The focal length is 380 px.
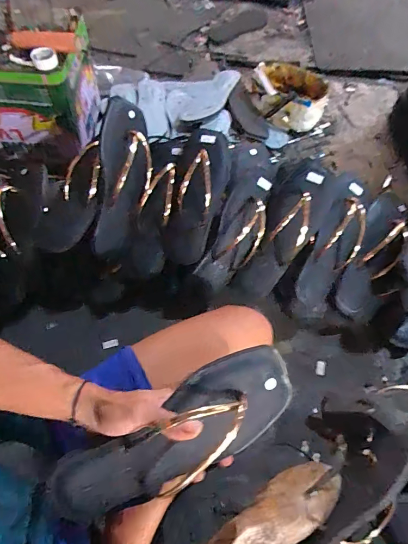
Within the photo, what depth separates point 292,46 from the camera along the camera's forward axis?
1.143m

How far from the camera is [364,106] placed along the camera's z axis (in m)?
1.056

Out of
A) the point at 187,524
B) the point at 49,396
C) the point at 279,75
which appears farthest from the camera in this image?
the point at 279,75

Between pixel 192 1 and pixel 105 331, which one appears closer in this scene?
pixel 105 331

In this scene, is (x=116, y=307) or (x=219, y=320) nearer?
(x=219, y=320)

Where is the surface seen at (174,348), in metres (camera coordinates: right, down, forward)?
(-0.040, 0.105, 0.515)

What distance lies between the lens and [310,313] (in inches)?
26.48

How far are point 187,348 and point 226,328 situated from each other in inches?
2.41

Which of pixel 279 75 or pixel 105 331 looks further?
pixel 279 75

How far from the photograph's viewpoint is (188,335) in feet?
1.719

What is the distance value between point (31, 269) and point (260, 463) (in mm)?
501

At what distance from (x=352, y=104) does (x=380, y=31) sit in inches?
13.31

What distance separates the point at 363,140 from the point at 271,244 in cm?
58.2

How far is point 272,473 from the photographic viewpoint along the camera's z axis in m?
0.562

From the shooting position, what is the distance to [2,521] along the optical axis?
1.147ft

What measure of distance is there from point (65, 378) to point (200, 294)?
312 millimetres

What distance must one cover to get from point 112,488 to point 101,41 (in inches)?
48.82

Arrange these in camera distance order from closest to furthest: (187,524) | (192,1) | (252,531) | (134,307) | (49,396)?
(49,396), (252,531), (187,524), (134,307), (192,1)

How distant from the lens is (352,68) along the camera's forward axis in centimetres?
116.6

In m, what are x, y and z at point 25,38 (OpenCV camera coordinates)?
(-0.333, -0.437, 0.703)

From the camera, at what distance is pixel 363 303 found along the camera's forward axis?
696 mm

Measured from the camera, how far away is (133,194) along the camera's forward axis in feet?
2.091

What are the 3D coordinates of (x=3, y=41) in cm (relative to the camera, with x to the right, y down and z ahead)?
(-37.8, -43.7, 71.0)
